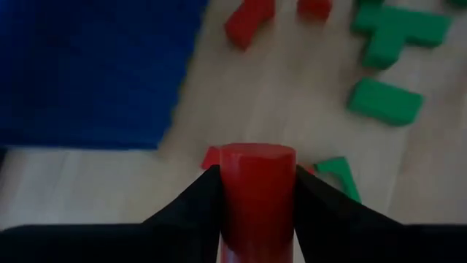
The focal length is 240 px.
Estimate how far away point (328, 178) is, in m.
0.258
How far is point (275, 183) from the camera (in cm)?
7.6
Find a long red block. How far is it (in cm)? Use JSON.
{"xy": [257, 164], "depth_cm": 7.4}
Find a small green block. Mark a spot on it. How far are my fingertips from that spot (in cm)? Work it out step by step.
Where the fingertips would meet: pixel (257, 175), depth ≈ 11.0 cm
Small green block: pixel (380, 101), depth ≈ 23.3 cm
Ahead = object depth - fingertip depth = 23.3 - 11.0 = 12.3 cm
Right of the fingertips ≈ 13.4 cm
Down from the fingertips ≈ -5.1 cm
Distance = √(ahead² + right² + down²) = √(12.3² + 13.4² + (-5.1)²) = 18.9 cm
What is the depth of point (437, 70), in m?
0.251
